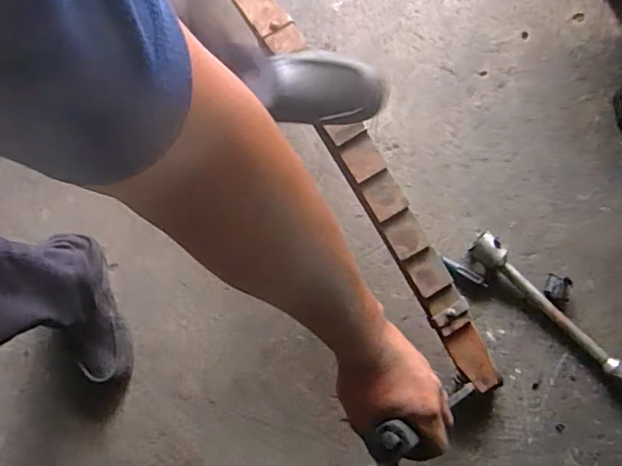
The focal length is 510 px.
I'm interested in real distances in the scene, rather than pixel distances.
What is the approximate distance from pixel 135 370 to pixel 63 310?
263mm

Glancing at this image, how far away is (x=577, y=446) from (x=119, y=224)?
992 millimetres

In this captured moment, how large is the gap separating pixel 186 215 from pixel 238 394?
77.4 centimetres

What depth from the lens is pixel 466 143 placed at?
1.070 metres

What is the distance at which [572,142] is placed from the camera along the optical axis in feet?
3.475

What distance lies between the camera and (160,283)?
1049mm

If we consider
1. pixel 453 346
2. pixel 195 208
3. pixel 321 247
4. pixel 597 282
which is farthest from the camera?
pixel 597 282

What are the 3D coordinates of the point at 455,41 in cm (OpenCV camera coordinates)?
(32.3, -42.7, 112.8)

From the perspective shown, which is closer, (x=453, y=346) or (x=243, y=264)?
(x=243, y=264)

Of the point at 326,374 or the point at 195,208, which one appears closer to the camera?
the point at 195,208

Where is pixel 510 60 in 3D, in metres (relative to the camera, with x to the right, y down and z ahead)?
(0.442, -0.382, 1.117)

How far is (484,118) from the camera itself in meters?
1.082

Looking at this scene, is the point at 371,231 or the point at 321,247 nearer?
the point at 321,247

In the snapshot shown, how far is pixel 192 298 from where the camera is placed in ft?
3.389

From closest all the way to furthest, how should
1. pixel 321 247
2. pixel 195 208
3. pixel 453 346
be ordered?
pixel 195 208
pixel 321 247
pixel 453 346

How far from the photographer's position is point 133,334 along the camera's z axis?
104.2cm

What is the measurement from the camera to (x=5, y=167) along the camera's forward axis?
44.16 inches

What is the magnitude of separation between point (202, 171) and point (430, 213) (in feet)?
2.740

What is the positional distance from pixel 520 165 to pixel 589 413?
505 mm

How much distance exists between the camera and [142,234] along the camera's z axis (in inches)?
41.88

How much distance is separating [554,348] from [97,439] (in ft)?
2.937

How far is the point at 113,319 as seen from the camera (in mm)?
988

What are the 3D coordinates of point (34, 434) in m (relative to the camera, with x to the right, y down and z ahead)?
(-0.538, 0.394, 1.014)
